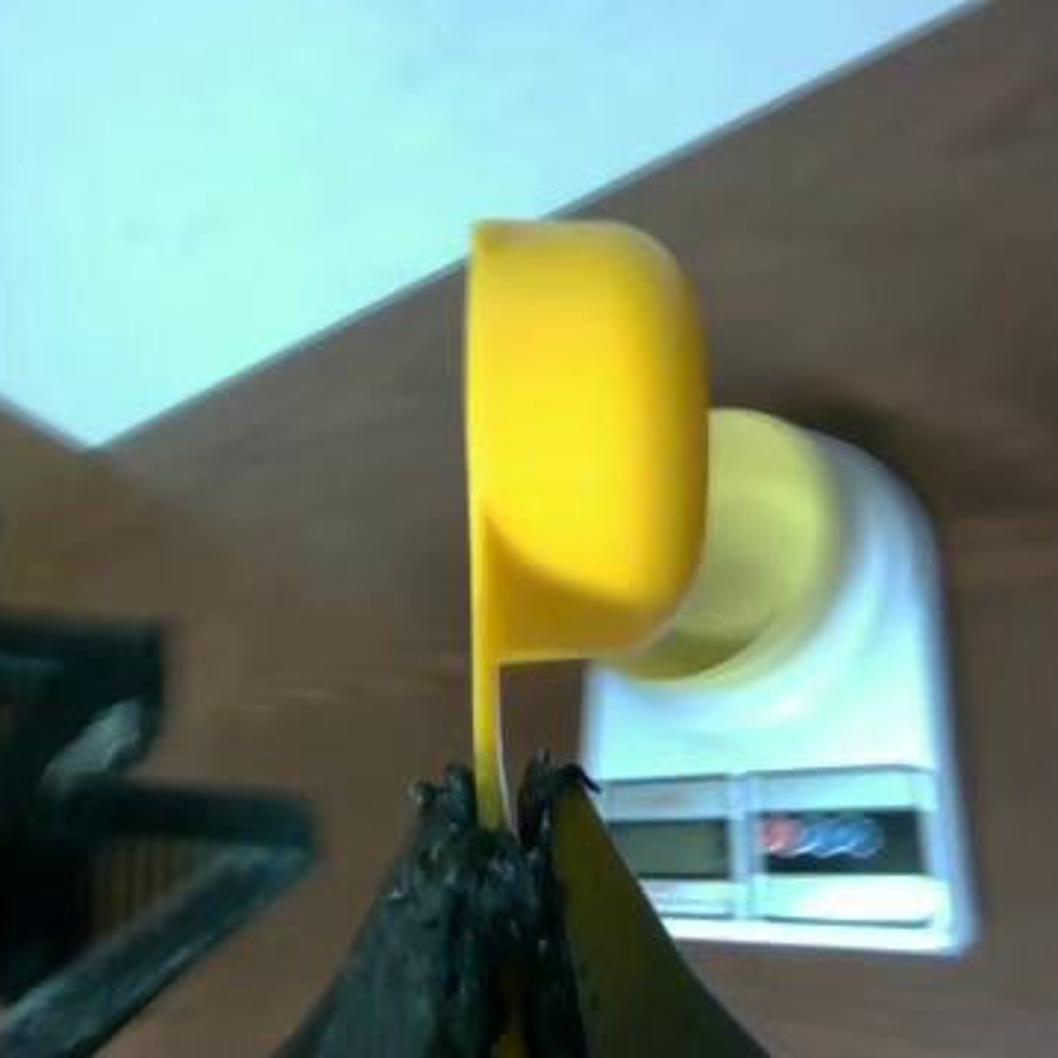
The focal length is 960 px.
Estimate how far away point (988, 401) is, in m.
0.411
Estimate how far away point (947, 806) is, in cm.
33.5
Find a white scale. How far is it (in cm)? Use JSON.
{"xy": [777, 803], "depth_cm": 37.0}
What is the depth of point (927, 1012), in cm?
32.5
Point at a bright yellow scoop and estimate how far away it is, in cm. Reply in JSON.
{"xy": [589, 395], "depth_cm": 10.3}
